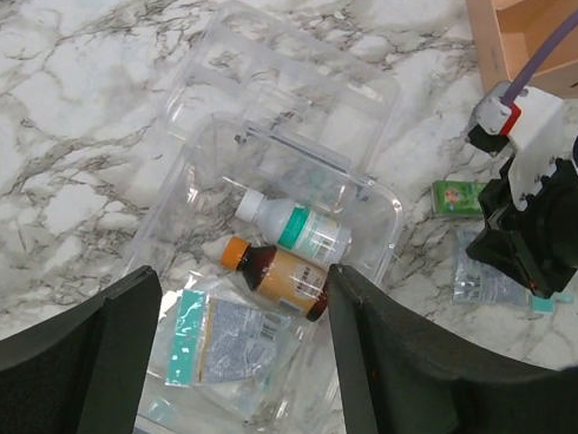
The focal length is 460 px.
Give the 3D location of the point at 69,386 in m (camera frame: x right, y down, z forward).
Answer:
(-0.038, 0.029, 0.077)

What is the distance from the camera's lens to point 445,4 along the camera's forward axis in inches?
20.73

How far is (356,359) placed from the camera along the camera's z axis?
109 mm

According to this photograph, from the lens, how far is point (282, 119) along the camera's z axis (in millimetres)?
467

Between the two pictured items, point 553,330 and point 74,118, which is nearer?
point 74,118

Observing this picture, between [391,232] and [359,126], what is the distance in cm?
18.0

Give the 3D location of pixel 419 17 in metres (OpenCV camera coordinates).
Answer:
(0.144, -0.221, 0.518)

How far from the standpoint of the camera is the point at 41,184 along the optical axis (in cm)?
41.7

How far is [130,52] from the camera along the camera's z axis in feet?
1.503

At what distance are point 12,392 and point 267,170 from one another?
35.5 centimetres

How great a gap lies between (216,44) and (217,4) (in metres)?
0.048

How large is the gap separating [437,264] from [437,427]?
417mm

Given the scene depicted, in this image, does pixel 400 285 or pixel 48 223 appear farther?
pixel 400 285

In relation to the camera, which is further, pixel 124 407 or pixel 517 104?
pixel 517 104

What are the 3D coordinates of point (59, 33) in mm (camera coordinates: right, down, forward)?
(-231, -185, 451)

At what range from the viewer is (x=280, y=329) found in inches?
15.37

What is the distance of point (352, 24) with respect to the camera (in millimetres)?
503

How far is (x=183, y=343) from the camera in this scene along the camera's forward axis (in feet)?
1.243

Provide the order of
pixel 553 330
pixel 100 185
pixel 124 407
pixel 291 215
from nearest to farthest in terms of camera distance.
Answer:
pixel 124 407
pixel 291 215
pixel 100 185
pixel 553 330

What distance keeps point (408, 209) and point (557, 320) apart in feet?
0.598

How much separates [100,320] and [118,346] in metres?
0.012

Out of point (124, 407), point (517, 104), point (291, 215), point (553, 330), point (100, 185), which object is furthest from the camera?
point (553, 330)

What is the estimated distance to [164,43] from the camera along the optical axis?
0.465m
